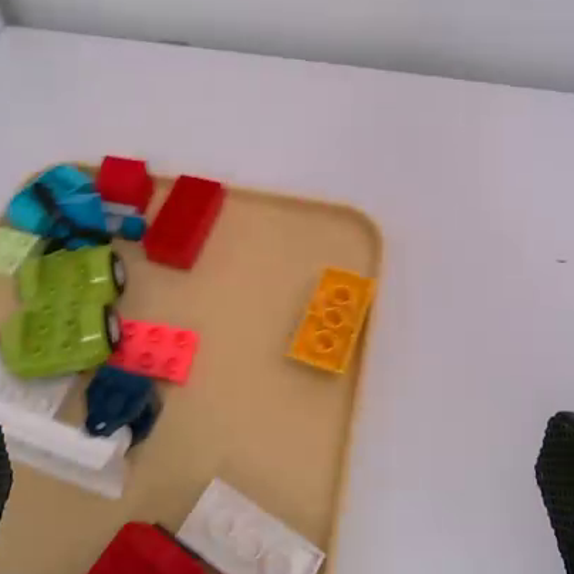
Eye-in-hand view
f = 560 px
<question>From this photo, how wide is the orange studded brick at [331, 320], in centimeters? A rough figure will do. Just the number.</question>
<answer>3</answer>
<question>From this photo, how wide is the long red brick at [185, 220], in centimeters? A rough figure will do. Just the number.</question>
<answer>4</answer>
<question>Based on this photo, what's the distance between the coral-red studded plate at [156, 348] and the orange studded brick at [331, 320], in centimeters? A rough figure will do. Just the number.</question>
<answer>10</answer>
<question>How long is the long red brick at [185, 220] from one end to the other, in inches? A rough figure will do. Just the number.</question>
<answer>3</answer>
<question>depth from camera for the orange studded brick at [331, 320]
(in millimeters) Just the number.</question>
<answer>324</answer>
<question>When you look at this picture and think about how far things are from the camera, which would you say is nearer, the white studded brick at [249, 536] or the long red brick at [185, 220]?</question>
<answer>white studded brick</answer>
